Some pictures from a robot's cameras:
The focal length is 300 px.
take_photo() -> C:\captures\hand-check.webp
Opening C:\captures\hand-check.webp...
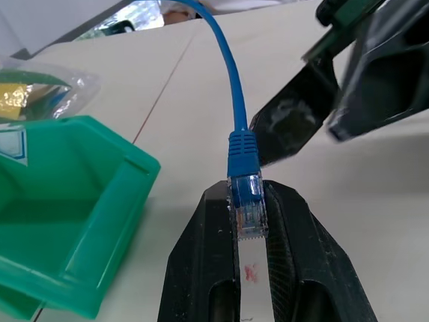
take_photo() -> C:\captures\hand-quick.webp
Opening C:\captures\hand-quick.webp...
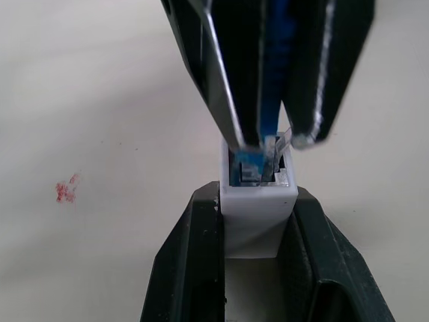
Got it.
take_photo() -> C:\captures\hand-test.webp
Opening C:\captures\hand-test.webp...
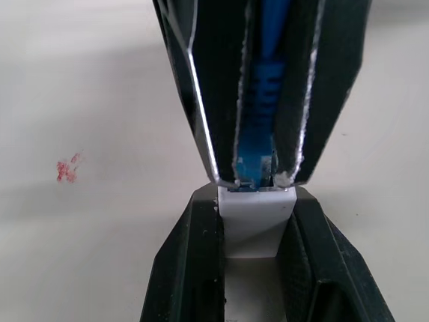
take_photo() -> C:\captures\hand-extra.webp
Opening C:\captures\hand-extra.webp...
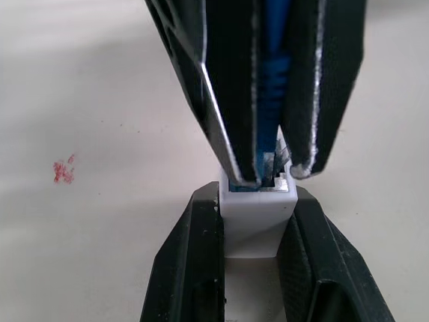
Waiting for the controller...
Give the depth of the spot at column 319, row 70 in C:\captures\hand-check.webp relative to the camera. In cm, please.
14.0 centimetres
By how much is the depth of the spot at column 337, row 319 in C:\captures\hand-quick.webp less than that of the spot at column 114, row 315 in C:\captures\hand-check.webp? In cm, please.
11.2 centimetres
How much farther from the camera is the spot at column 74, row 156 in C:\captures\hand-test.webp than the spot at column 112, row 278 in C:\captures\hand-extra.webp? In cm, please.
2.6 centimetres
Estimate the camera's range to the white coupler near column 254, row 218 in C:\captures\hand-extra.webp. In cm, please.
7.4 centimetres
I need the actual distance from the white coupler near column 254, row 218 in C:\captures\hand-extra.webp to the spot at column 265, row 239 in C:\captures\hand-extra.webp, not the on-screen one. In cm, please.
1.1 centimetres
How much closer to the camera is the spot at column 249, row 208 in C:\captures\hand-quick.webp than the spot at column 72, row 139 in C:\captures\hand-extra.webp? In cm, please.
5.4 centimetres
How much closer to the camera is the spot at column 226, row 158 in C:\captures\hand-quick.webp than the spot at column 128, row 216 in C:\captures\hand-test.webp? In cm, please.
2.7 centimetres
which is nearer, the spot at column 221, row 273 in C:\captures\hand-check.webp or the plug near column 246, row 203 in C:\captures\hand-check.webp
the spot at column 221, row 273 in C:\captures\hand-check.webp
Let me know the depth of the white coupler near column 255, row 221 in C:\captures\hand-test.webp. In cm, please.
7.3 centimetres
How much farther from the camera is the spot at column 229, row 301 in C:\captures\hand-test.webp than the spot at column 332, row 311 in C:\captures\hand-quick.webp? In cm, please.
2.4 centimetres
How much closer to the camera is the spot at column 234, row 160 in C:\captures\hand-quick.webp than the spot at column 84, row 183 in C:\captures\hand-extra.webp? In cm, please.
4.0 centimetres
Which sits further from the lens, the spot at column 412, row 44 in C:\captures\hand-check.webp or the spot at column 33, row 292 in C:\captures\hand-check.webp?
the spot at column 33, row 292 in C:\captures\hand-check.webp
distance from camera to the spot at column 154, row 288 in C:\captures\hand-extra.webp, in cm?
6.0 centimetres
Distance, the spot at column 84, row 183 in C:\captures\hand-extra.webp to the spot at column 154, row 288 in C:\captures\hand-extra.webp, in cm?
6.8 centimetres
